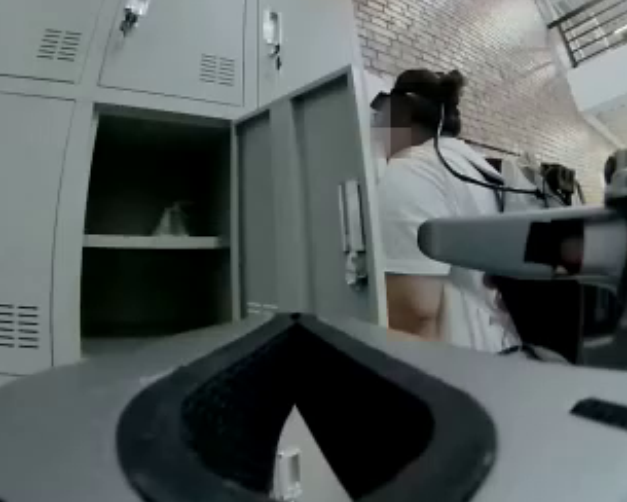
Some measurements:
* **depth at the door at (x=319, y=219):** 42 centimeters
* **measured depth of point (x=23, y=305):** 34 centimeters
* **estimated depth of point (x=17, y=182):** 32 centimeters
